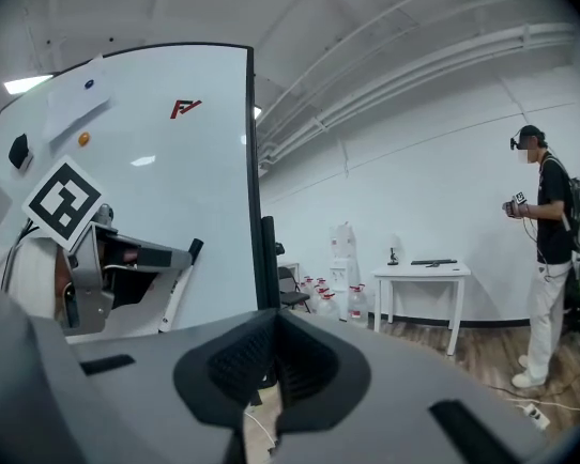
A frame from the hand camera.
1. Tell which is farther away: the surface at (398, 277) or the surface at (320, 93).
the surface at (320, 93)
2. Would you say the surface at (309, 307) lies more than 3 meters from where the camera is? Return a boolean.
false
3. For this image, is the camera closer to the surface at (233, 237) or not, when compared with the surface at (380, 121)? Return a boolean.
true
4. Next, the distance between the surface at (320, 93) and the surface at (233, 237). I need it in meters.
2.81 meters
5. What depth does the camera see the surface at (195, 104) at? I need it in meters.
0.26 meters
